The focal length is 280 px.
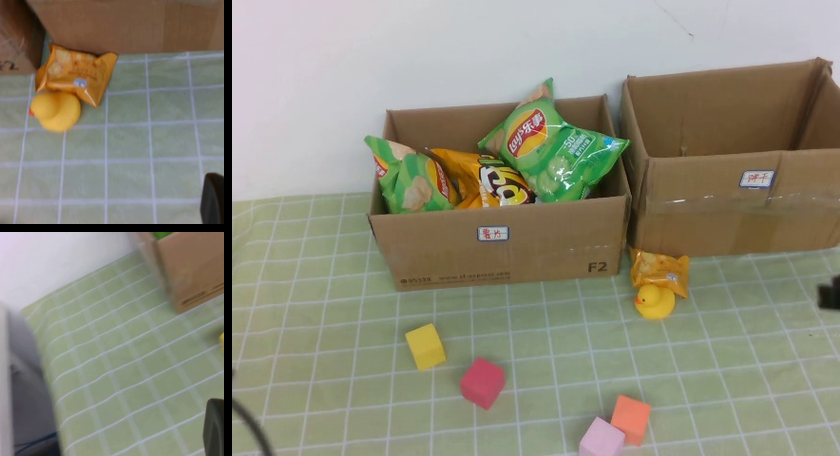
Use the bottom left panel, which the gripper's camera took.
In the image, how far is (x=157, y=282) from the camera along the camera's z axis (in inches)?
20.82

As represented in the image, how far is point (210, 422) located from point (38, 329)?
0.540m

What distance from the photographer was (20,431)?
1.051 meters

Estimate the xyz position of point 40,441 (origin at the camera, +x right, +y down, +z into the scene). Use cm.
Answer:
(-29.1, 40.1, 116.5)

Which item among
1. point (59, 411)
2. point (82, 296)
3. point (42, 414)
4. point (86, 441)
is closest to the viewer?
point (86, 441)

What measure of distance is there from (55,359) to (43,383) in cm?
30.3

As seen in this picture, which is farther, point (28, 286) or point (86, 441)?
point (28, 286)

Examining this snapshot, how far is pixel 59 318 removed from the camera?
0.570m

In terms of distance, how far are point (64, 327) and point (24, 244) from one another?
17.3 centimetres

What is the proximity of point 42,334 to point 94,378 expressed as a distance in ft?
0.604

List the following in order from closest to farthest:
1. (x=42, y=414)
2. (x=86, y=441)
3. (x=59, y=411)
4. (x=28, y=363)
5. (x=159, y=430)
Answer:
(x=159, y=430) < (x=86, y=441) < (x=59, y=411) < (x=28, y=363) < (x=42, y=414)

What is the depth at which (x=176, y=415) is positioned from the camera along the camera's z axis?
379 millimetres

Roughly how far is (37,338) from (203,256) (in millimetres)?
369

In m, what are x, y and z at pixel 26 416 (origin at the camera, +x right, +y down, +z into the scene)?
(-0.292, 0.247, 0.974)

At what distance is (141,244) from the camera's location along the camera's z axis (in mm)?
460

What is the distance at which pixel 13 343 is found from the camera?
72.7cm

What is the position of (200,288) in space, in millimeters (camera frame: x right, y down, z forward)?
(135, -85, 431)

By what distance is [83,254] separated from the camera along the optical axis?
1.941ft

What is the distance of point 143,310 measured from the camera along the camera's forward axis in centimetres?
50.5

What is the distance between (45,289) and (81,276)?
84 millimetres

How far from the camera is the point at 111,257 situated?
0.611 meters

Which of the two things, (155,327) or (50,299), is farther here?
(50,299)
